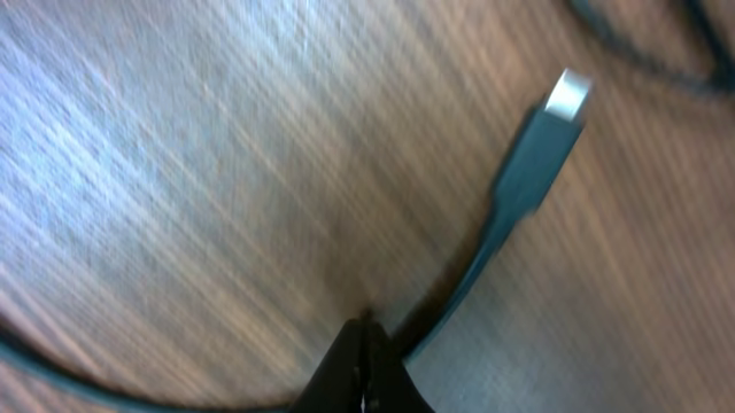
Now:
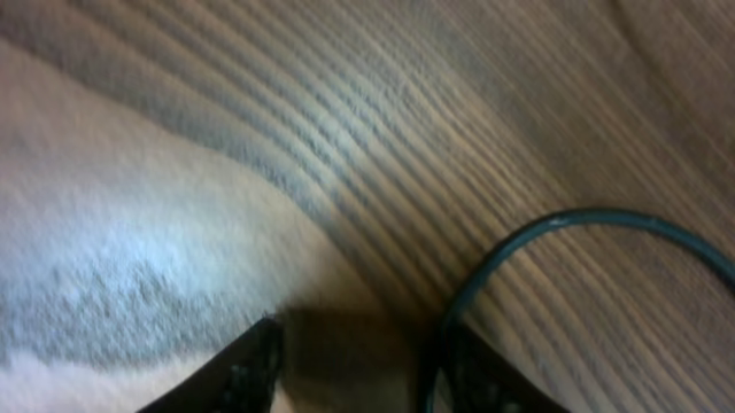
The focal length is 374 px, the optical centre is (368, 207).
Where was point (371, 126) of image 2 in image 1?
out of view
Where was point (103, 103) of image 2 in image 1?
out of view
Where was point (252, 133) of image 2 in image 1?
out of view
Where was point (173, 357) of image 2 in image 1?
out of view
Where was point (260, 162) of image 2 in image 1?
out of view
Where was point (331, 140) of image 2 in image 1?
out of view
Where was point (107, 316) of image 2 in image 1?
out of view
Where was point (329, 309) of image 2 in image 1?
out of view
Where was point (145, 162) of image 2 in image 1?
out of view
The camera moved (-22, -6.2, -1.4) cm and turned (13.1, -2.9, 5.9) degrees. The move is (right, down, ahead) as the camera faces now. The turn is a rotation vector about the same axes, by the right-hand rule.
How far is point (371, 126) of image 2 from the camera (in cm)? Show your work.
Match in image 1: out of view, so can't triangulate
Depth by eye ≈ 10.2 cm
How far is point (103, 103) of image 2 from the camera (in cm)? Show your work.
Match in image 1: out of view, so can't triangulate
Depth by eye ≈ 10.1 cm
